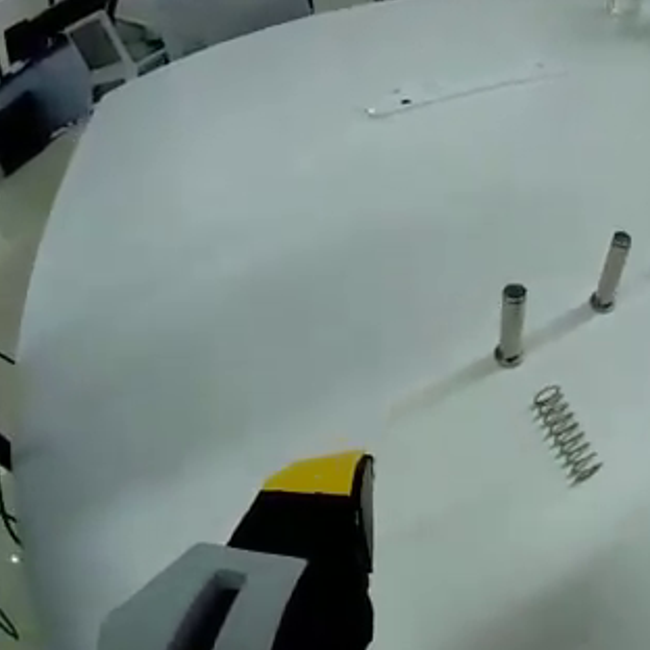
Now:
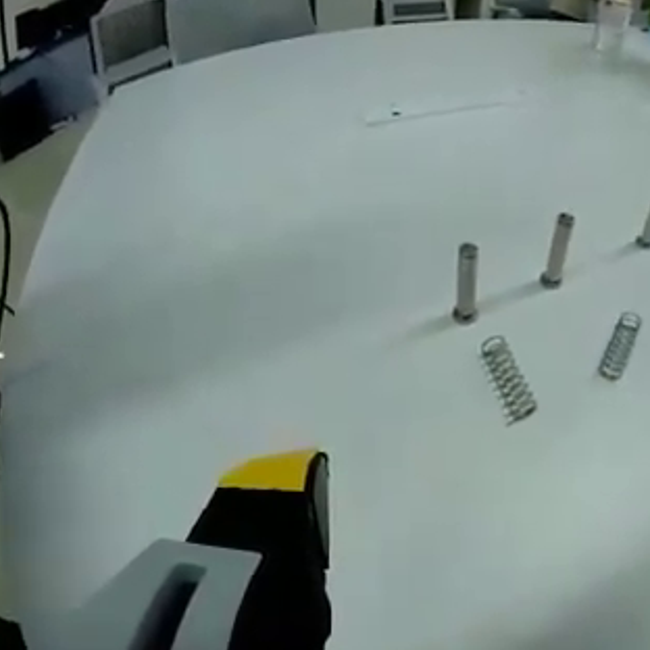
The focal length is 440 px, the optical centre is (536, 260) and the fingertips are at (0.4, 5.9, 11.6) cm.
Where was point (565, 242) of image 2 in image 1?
[620, 266]
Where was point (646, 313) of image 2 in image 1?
out of view
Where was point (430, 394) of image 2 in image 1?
[479, 459]
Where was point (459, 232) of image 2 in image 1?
[490, 246]
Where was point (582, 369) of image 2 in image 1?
[646, 413]
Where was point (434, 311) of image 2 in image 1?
[473, 351]
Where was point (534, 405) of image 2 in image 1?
[598, 462]
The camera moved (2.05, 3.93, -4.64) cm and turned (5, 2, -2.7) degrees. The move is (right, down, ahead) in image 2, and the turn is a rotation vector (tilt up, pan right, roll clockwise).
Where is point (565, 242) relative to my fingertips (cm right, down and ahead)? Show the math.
Match in image 1: (620, 266)
Lens distortion: small
Without the rotation = (620, 266) rotated by (-5, -2, 2.7) degrees = (603, 308)
Shift in y = 308 - 242 = 66 px
Pixels from centre = 308 - 260 = 48 px
Depth = (focal length * move down - pixels from centre * move ahead) / shift = (440 * 3.93 - 48 * (-4.64)) / 66 = (1729.2 - (-222.72)) / 66 = 1951.92 / 66 = 29.6 cm
Right of the camera = (x - centre x) * depth / focal length = (565 - 536) * 29.6 / 440 = 2.0 cm
Down from the camera = (y - centre y) * depth / focal length = (242 - 260) * 29.6 / 440 = -1.2 cm
From the fingertips = (right, down, depth) - fingertips = (2.0, -1.2, 29.6) - (0.4, 5.9, 11.6) = (1.6, -7.1, 18.0) cm
Is that point where the fingertips would close? no
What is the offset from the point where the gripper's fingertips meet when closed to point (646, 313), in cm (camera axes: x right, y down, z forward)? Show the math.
Match in image 1: out of view, so can't triangulate
Depth by eye: about 32.2 cm
Right of the camera: about 8.3 cm
Down from the camera: about 4.0 cm
From the fingertips = (right, down, depth) - fingertips = (8.3, 4.0, 32.2) - (0.4, 5.9, 11.6) = (7.9, -1.9, 20.6) cm
Is that point where the fingertips would close? no
